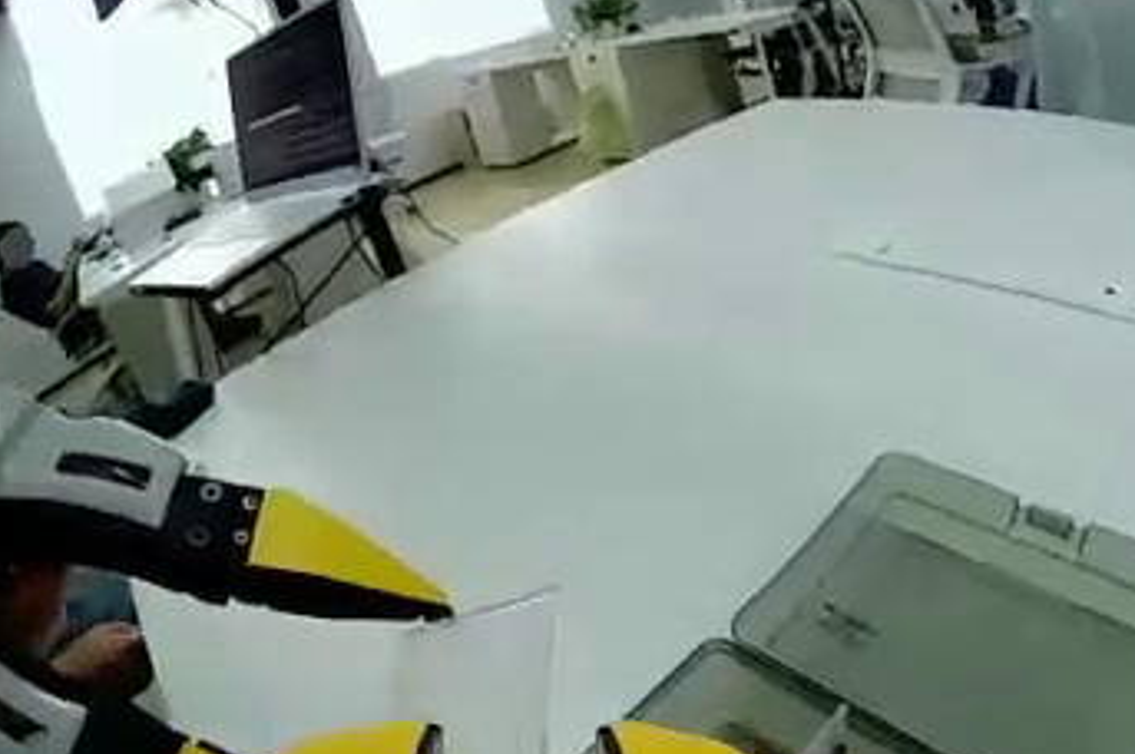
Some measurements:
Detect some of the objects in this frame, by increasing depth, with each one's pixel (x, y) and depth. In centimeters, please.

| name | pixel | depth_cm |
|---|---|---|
| white desk | [335, 209] | 76.7 |
| green potted plant | [190, 160] | 250.9 |
| white desk | [521, 107] | 438.8 |

